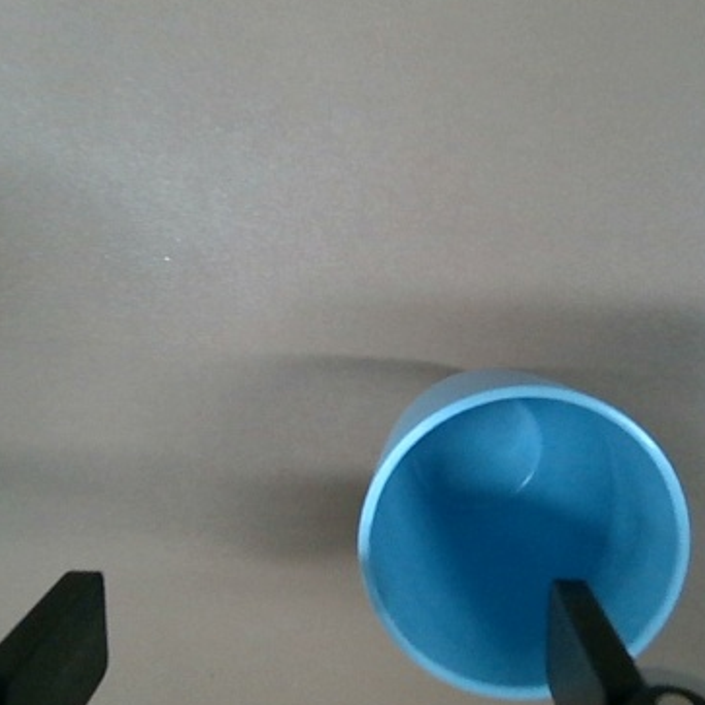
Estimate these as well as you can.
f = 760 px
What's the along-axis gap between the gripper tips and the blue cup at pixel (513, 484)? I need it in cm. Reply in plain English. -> To be level with the blue cup at pixel (513, 484), the gripper must still advance 12 centimeters.
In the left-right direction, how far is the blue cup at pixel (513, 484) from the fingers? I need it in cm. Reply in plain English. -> The off-center distance of the blue cup at pixel (513, 484) from the gripper centerline is 6 centimeters right.
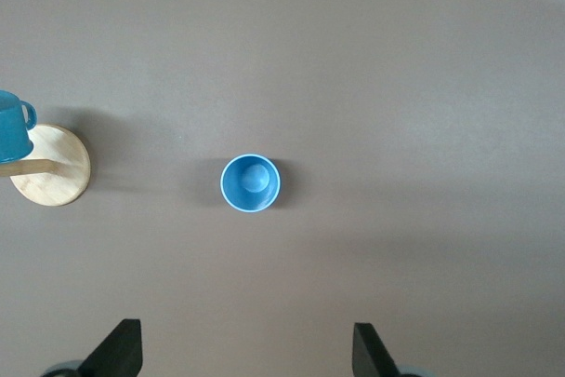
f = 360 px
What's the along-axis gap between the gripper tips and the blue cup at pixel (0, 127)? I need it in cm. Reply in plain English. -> To be level with the blue cup at pixel (0, 127), the gripper must still advance 27 centimeters.
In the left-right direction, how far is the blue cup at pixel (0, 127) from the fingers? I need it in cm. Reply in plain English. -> The off-center distance of the blue cup at pixel (0, 127) from the gripper centerline is 31 centimeters left.
